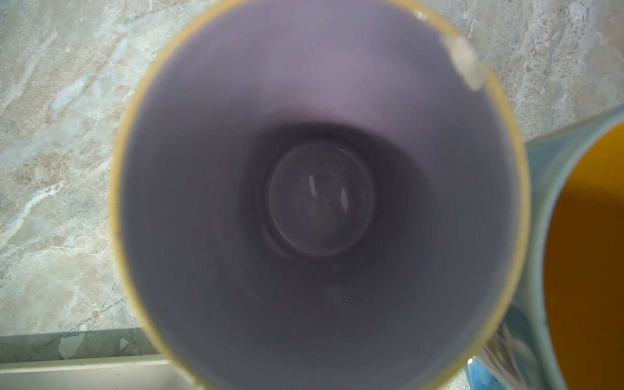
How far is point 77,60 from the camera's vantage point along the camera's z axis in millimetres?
182

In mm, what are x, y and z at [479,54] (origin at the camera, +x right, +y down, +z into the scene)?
(125, -101, 172)

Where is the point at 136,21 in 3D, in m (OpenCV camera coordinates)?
(-0.155, -0.134, 0.184)

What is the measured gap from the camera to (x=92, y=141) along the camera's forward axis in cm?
17.4

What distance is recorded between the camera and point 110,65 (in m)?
0.18

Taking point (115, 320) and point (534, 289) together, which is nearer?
point (534, 289)

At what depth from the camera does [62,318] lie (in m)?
0.16

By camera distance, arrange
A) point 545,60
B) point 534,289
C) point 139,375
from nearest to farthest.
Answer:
point 534,289
point 139,375
point 545,60

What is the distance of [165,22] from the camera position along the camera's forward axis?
183 mm

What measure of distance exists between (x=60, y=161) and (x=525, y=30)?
379 millimetres

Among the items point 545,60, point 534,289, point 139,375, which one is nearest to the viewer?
point 534,289

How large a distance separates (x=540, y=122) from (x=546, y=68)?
4.2cm

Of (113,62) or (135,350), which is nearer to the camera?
(135,350)

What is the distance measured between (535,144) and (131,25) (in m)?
0.28

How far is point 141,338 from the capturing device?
0.15 meters

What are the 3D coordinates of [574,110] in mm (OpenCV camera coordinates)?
(191, -58, 165)

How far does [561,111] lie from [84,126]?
14.60 inches

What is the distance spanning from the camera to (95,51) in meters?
0.18

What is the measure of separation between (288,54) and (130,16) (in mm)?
223

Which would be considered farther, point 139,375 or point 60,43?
point 60,43

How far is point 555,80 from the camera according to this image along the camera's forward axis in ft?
0.55

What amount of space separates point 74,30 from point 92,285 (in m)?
0.20

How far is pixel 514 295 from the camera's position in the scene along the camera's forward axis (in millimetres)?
53
